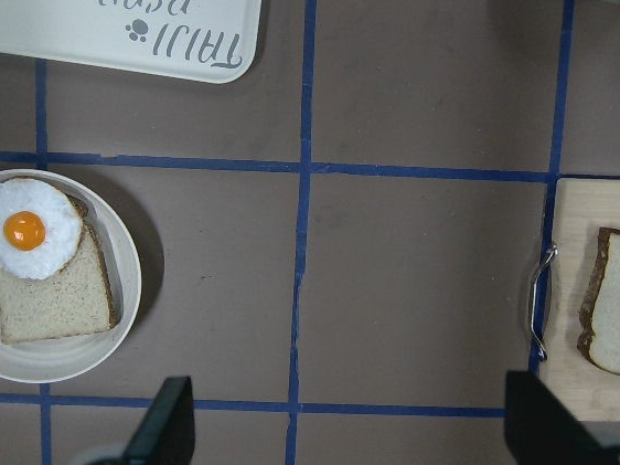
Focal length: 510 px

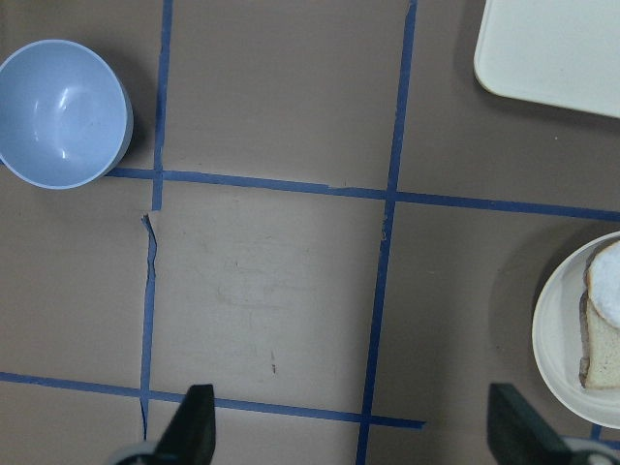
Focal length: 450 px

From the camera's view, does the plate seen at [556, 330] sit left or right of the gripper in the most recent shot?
right
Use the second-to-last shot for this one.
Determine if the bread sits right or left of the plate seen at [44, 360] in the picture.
right
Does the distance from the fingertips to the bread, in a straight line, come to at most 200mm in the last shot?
no
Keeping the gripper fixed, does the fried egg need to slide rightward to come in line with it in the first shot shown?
yes
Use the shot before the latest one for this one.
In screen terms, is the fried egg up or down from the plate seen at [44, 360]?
up
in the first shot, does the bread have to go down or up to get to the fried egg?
up
